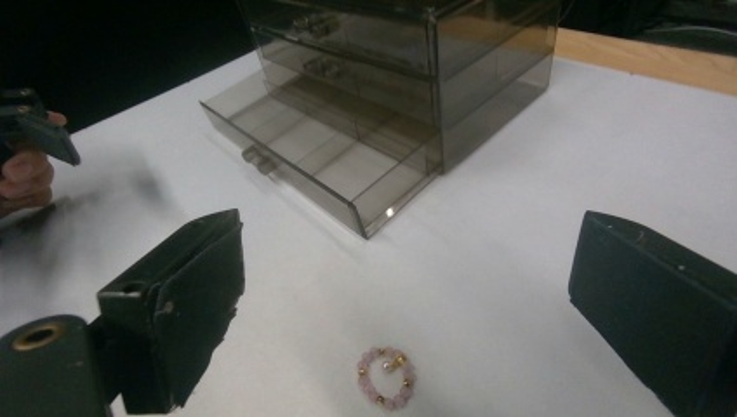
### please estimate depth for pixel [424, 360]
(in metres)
roughly 0.175 metres

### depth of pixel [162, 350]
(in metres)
roughly 0.061 metres

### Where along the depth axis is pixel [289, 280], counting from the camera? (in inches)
roughly 8.8 inches

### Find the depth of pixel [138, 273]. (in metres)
roughly 0.063 metres

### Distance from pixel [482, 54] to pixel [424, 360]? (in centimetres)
roughly 17.6 centimetres

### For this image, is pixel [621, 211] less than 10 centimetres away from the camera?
nope

